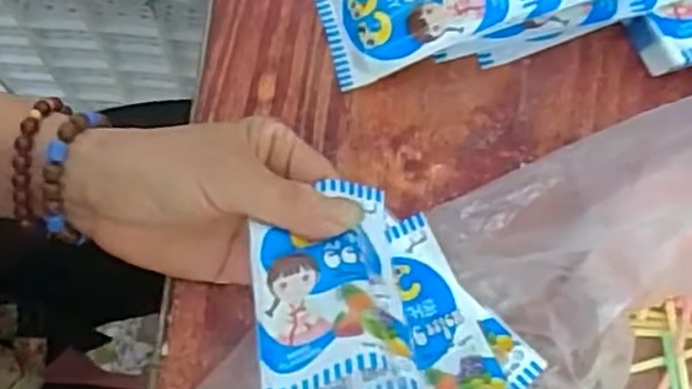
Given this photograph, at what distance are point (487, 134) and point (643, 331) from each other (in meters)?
0.119

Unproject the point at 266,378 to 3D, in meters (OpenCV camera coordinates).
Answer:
(-0.028, 0.063, 0.273)

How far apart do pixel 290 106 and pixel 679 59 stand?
195mm

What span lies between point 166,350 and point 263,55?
0.522 ft

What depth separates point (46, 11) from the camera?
728mm

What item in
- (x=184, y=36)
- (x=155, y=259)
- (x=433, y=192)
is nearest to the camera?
(x=155, y=259)

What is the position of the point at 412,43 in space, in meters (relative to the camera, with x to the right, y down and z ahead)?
(0.034, -0.077, 0.396)

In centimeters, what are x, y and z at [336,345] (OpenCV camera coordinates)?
(-0.3, 5.1, 27.1)

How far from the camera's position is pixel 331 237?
1.026ft

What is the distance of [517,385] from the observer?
362mm

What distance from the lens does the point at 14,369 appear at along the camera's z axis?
1.407 ft

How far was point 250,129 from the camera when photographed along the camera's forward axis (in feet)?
1.139

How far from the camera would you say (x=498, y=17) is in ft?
1.253

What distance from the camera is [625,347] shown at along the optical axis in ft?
1.177

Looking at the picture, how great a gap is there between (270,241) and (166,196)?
0.048 meters

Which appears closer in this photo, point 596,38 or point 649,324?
point 649,324

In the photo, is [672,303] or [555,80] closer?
[672,303]

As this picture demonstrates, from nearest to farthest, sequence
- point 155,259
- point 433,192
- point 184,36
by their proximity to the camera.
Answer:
point 155,259 < point 433,192 < point 184,36

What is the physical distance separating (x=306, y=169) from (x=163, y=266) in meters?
0.081

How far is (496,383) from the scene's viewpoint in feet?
1.187

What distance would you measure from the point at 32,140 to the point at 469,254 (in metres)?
0.204

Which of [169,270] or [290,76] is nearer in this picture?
[169,270]

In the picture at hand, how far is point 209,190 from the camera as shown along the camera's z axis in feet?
1.046
